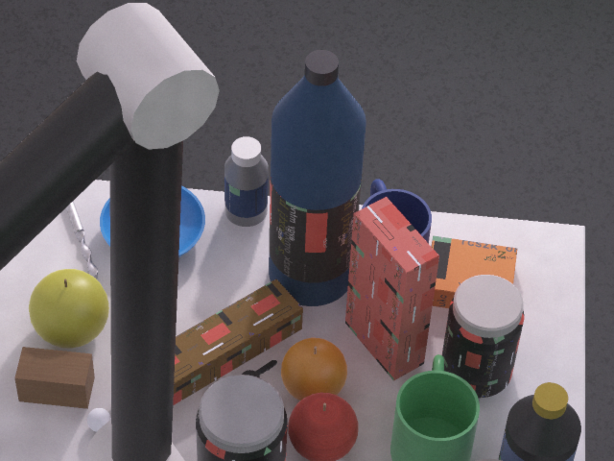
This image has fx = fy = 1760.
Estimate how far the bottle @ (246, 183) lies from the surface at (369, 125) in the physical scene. 0.99m
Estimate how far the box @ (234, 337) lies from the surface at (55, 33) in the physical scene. 1.28m
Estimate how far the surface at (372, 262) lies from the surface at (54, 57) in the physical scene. 1.31m
